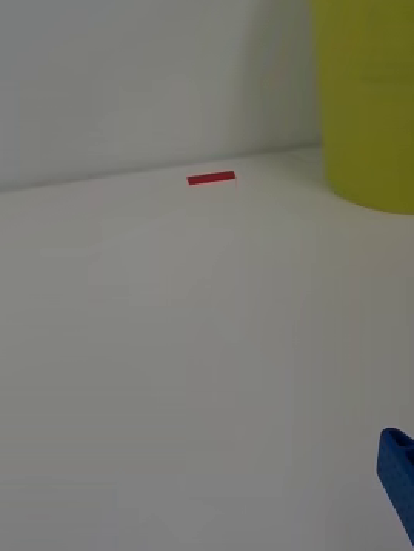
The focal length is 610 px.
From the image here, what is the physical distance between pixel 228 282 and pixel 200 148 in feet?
0.766

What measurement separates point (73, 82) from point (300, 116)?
23.1 centimetres

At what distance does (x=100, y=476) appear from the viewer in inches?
11.83

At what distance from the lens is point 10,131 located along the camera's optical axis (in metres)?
0.586

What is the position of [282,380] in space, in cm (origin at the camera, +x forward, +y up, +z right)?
(34.9, -6.0, 4.3)

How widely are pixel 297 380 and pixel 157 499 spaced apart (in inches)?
4.25

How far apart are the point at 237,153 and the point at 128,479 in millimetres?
418

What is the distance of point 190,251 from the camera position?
48.4 centimetres

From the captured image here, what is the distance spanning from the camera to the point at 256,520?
27.2 centimetres

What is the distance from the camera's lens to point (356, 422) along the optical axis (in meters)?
0.319

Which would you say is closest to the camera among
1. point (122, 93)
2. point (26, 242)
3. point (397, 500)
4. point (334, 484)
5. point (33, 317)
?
point (397, 500)

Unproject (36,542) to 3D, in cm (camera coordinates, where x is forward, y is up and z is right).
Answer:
(27.1, -12.3, -7.8)

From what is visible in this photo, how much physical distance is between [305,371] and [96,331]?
0.466ft

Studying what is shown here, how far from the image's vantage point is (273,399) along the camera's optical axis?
33.8 cm

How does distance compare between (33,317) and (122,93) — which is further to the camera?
(122,93)

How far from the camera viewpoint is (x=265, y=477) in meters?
0.293

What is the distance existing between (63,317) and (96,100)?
10.10 inches

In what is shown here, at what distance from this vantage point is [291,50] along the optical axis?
1.914ft

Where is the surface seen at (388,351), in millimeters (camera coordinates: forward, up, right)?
(364, -45, 106)

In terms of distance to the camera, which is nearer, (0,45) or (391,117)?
(391,117)

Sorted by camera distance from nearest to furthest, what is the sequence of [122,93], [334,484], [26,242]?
[334,484], [26,242], [122,93]

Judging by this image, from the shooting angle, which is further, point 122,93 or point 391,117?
point 122,93

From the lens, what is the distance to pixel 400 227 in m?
0.485
